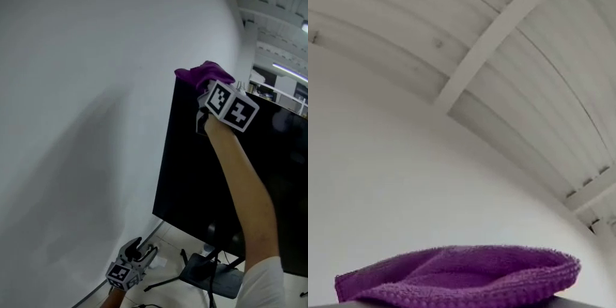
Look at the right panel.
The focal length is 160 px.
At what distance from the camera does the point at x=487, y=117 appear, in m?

Around 1.330 m

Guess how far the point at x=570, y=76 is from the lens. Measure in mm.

Around 1106 mm

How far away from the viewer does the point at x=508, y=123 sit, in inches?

Around 53.1 in

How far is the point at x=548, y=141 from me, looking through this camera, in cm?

Around 140.7 cm

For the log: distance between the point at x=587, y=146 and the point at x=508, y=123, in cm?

Around 87.3 cm

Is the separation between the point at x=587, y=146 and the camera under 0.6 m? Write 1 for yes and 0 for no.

0

